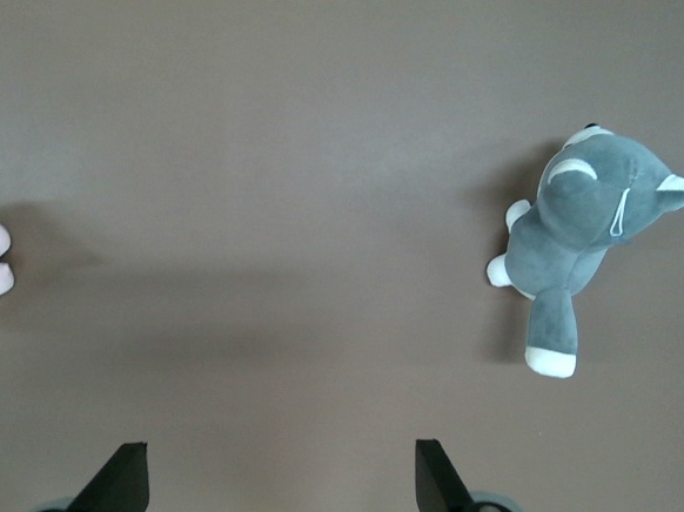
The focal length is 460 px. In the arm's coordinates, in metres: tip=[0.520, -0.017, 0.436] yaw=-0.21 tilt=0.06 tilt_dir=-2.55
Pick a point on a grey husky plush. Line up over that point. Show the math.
Grey husky plush: at (605, 187)
Where the gripper would land: (314, 275)
Offset right in the picture ≈ 0.280 m
Offset up in the picture ≈ 0.104 m
Picture right, in the arm's axes = (cos(yaw), sin(yaw)) = (cos(-0.21), sin(-0.21)) = (0.978, -0.208)
Picture up, in the arm's axes = (-sin(yaw), cos(yaw)) = (0.208, 0.978)
Move = offset right × picture right + offset up × picture up = 0.280 × (0.978, -0.208) + 0.104 × (0.208, 0.978) = (0.295, 0.043) m
Target = tip + move = (0.520, -0.017) + (0.295, 0.043) = (0.815, 0.026) m
Distance to move = √(0.295² + 0.043²) = 0.298 m
Lined up already (within 0.02 m)? 0.298 ≥ 0.02, so no
